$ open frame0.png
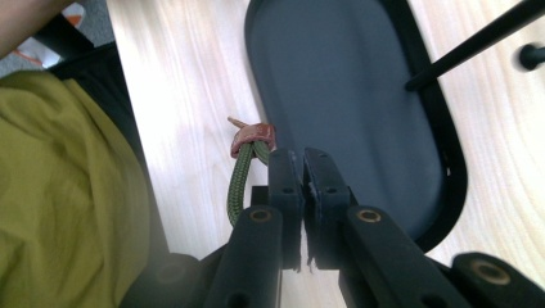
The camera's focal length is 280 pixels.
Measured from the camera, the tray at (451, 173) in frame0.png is 26.0 centimetres away.
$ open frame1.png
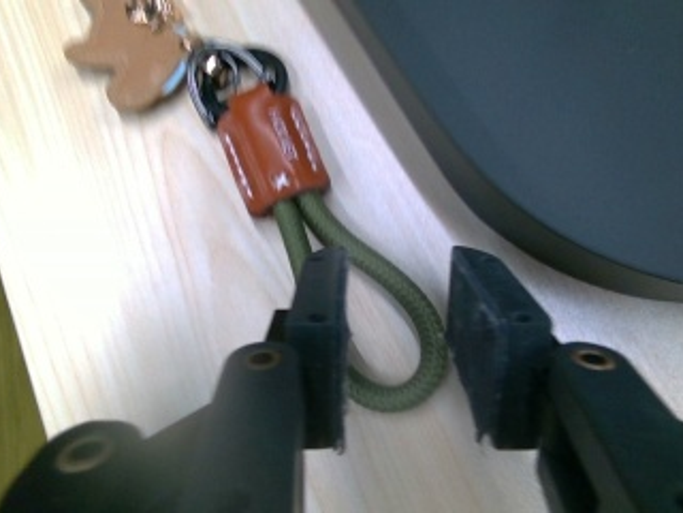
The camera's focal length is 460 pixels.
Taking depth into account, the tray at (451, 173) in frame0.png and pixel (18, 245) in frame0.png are 45.7 centimetres apart.
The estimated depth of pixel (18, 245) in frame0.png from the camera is 30.5 centimetres.
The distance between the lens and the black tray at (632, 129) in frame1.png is 12.4 centimetres.
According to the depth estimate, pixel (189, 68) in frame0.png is 29.2 centimetres from the camera.
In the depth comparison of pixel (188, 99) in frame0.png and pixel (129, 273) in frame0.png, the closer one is pixel (188, 99) in frame0.png.
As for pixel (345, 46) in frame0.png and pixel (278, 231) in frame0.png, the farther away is pixel (345, 46) in frame0.png.
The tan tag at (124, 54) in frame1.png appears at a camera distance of 15.5 centimetres.
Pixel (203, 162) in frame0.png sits 29.0 centimetres from the camera.
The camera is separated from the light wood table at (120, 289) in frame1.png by 14.6 centimetres.
